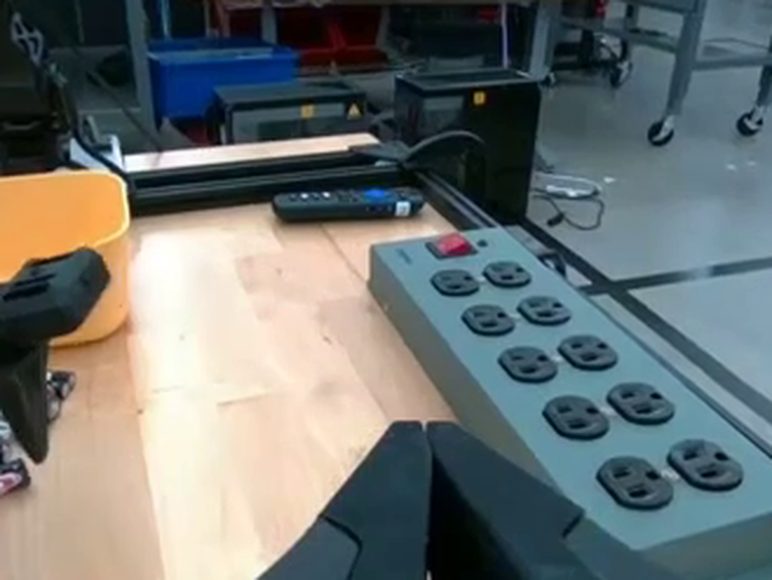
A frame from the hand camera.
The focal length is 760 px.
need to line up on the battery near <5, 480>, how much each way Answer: left 19.2 centimeters, then down 16.1 centimeters
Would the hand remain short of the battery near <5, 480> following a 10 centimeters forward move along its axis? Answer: yes
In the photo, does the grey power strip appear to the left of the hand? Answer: no
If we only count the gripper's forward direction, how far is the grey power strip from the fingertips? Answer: roughly 27.8 centimeters
